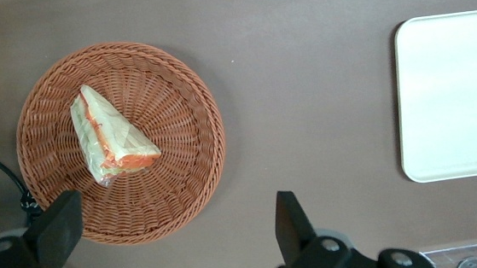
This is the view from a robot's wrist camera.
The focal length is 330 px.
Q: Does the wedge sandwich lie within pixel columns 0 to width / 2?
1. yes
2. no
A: 1
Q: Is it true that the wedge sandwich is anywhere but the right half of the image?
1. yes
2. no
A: 1
